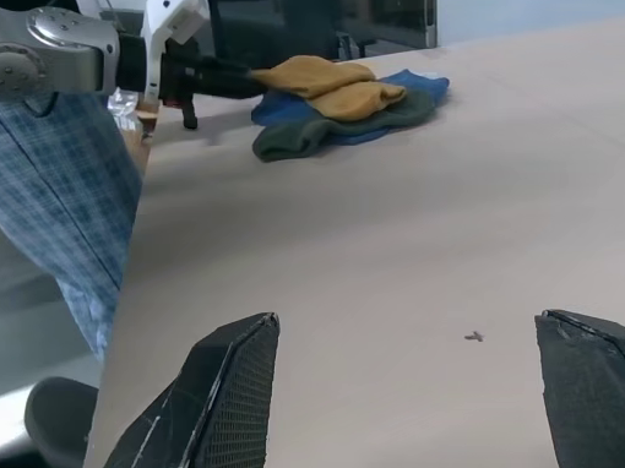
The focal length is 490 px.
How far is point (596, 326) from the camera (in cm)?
8.1
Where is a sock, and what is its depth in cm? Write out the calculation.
Pixel: (310, 77)
Opposite edges: (251, 71), (355, 82)
Size in the image = √((355 - 251)² + (82 - 71)²) = 105 px
Real size ≈ 11.0 cm
Depth = focal length × real size / size in the image = 490 × 11.0 / 105 = 51.3 cm
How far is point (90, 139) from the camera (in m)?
0.753
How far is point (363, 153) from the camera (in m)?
0.415
